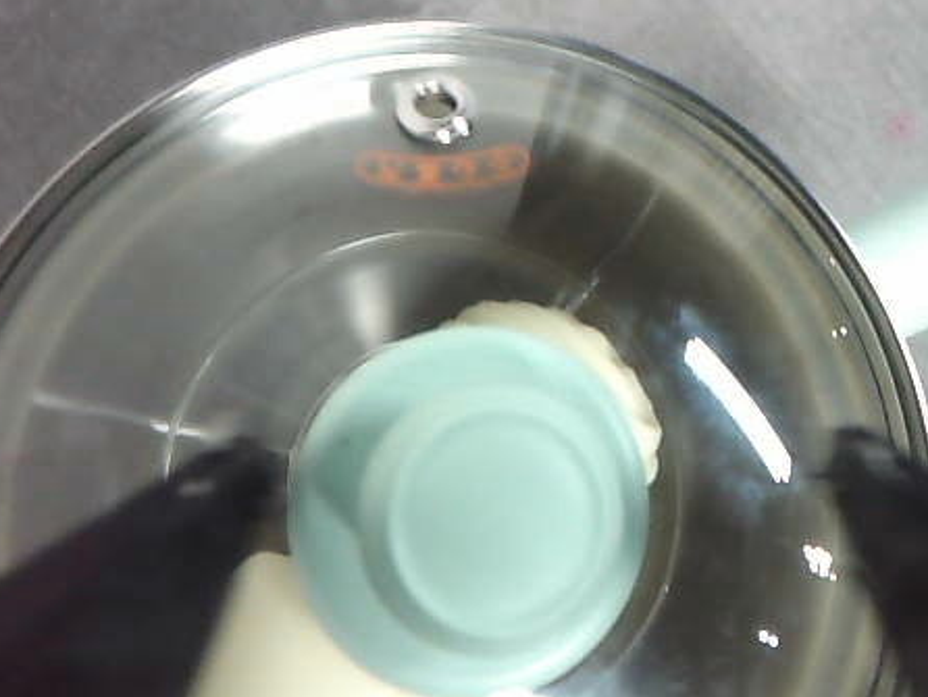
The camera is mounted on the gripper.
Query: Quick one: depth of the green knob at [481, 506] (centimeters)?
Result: Around 10.5 cm
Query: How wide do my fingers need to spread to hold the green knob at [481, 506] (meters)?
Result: Around 0.047 m
